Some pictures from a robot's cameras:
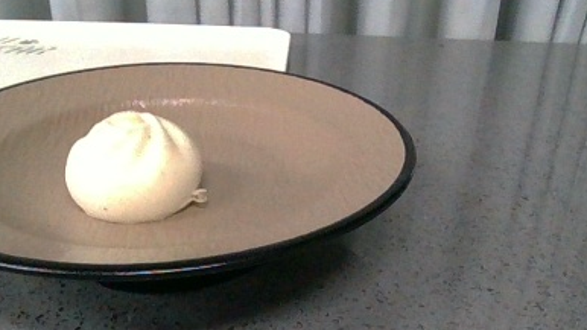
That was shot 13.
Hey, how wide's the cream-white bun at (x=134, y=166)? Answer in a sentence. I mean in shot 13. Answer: The cream-white bun at (x=134, y=166) measures 0.057 m across.
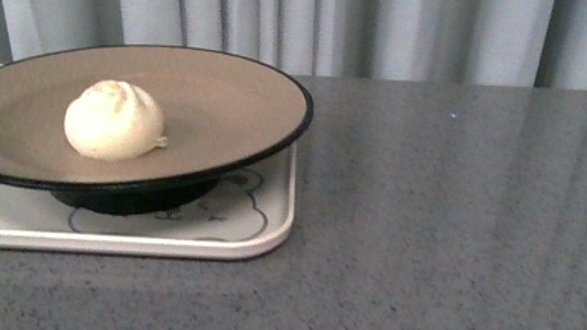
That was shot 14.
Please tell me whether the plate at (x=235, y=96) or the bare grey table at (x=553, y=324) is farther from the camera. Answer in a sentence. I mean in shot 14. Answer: Given the plate at (x=235, y=96) and the bare grey table at (x=553, y=324), the farther one from the lens is the plate.
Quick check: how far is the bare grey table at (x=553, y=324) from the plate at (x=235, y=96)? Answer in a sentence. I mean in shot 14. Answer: distance from the bare grey table at (x=553, y=324) to the plate at (x=235, y=96) is roughly 0.253 m
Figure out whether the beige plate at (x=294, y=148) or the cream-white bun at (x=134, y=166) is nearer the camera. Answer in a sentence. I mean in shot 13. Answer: Between the cream-white bun at (x=134, y=166) and the beige plate at (x=294, y=148), the one more in the foreground is the cream-white bun.
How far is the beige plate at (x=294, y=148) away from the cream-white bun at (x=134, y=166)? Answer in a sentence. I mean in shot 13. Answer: The estimated distance from the cream-white bun at (x=134, y=166) to the beige plate at (x=294, y=148) is 0.100 m.
